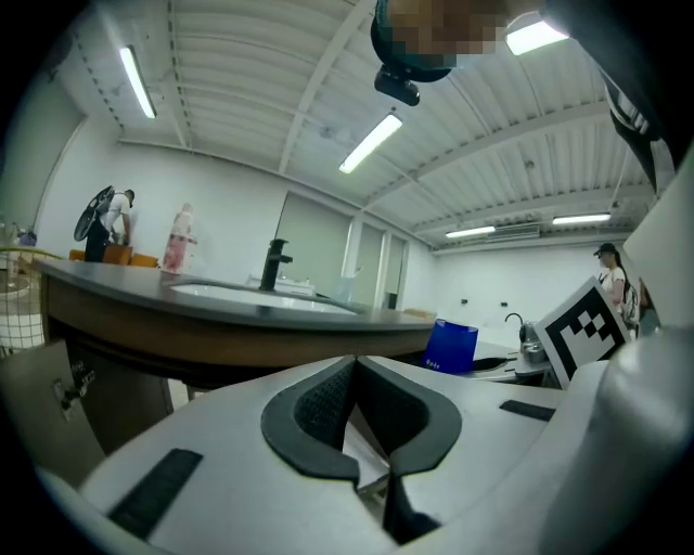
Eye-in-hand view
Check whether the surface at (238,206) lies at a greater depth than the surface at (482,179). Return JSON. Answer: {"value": true}
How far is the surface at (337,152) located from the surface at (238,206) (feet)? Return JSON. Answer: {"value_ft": 6.3}
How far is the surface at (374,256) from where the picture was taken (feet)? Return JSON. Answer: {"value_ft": 13.1}
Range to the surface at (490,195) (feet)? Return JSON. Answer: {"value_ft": 7.2}
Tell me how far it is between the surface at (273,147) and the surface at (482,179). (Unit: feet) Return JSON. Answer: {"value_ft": 11.2}
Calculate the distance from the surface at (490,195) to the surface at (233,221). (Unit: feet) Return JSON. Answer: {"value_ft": 14.9}
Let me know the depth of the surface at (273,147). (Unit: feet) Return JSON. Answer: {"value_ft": 7.0}
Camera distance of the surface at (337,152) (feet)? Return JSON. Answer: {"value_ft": 7.2}
